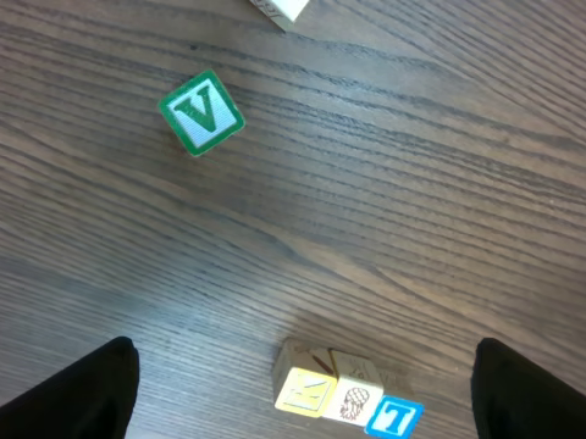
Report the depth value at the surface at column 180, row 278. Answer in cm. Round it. 23
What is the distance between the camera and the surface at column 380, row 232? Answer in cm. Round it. 24
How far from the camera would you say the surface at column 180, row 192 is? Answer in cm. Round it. 22
